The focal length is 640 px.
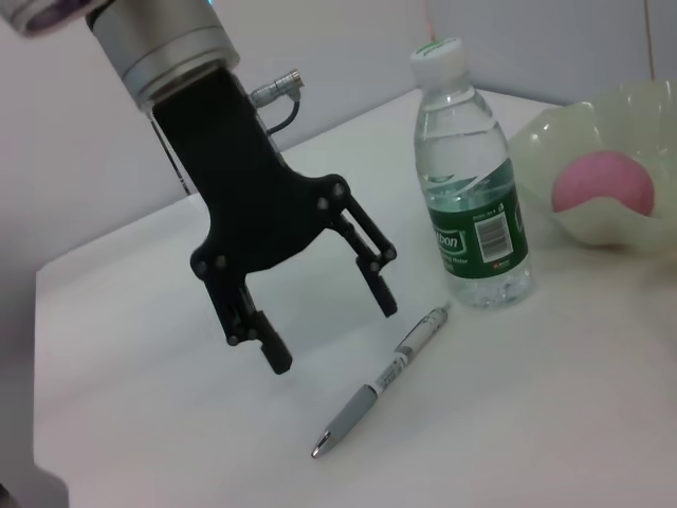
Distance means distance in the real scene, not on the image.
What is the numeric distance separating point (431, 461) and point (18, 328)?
66.2 cm

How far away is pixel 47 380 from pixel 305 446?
29.0 centimetres

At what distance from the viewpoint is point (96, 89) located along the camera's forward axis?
0.770 meters

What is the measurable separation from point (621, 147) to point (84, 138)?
0.601m

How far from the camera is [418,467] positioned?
0.354 meters

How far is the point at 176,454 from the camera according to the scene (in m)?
0.426

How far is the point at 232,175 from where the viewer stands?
32.0cm

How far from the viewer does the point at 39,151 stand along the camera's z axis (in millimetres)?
767

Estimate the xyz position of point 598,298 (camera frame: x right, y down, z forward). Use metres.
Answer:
(0.166, 0.029, 0.425)

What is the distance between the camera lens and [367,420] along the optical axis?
39.7 cm

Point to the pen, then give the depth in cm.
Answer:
(383, 378), 41.1 cm

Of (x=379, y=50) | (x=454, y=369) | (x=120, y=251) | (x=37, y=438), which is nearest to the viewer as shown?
(x=454, y=369)

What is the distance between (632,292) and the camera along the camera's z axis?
0.420 metres

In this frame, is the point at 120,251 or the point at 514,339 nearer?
the point at 514,339

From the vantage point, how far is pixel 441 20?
0.872 m

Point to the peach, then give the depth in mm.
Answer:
[600, 182], 445 mm

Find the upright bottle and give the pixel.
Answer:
(472,201)

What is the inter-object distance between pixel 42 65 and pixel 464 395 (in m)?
0.620

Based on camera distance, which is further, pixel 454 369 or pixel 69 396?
pixel 69 396

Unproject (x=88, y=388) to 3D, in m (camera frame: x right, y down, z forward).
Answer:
(-0.211, 0.110, 0.530)

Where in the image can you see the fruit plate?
(642,235)
